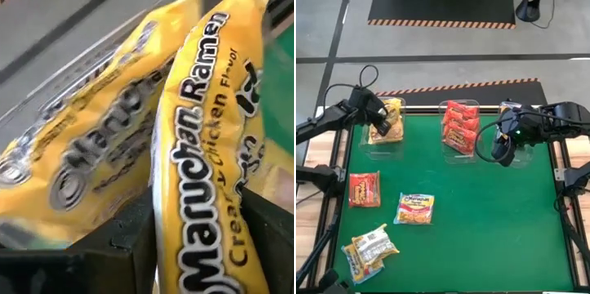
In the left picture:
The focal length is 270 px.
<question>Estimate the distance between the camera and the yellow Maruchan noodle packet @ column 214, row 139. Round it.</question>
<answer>approximately 9 centimeters</answer>
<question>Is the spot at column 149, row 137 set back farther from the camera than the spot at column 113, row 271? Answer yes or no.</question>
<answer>yes</answer>
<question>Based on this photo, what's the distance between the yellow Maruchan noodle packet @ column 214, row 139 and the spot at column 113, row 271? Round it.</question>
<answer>approximately 6 centimeters</answer>
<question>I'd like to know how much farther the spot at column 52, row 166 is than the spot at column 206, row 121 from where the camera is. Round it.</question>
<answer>approximately 3 centimeters</answer>
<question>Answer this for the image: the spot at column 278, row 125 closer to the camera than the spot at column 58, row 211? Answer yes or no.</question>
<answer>no</answer>
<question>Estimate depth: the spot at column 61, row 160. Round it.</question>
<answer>approximately 13 centimeters</answer>
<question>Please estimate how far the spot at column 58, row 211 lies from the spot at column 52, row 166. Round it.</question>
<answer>approximately 2 centimeters</answer>
